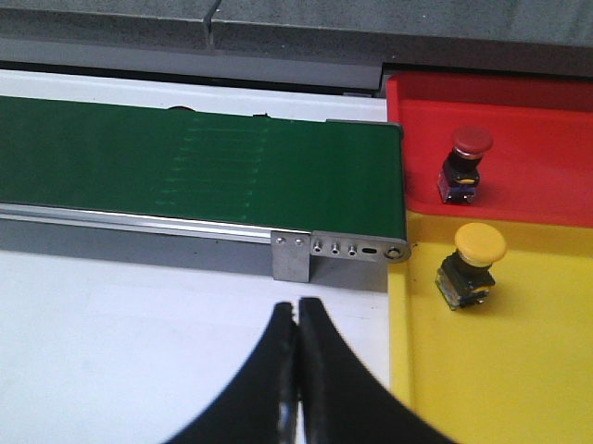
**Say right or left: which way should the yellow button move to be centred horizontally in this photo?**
Left

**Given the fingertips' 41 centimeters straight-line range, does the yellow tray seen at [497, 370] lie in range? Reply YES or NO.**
YES

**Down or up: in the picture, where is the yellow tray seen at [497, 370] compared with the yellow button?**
Down

